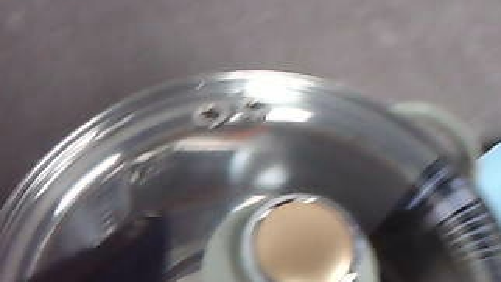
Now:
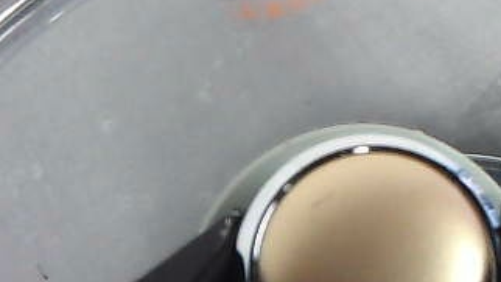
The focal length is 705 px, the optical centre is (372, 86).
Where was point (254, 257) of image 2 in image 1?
moved
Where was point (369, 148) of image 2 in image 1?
moved
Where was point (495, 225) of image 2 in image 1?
on the gripper
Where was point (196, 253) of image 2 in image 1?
on the gripper
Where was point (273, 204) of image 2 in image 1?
moved
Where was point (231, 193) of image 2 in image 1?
moved
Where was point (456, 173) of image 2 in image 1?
moved
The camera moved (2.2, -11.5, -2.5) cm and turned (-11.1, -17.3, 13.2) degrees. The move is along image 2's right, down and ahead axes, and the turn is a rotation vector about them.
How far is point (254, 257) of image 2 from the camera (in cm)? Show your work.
Same point in image 1: it moved, so can't triangulate
Depth by eye ≈ 10.9 cm
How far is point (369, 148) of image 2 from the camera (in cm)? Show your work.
Same point in image 1: it moved, so can't triangulate
Depth by eye ≈ 11.0 cm
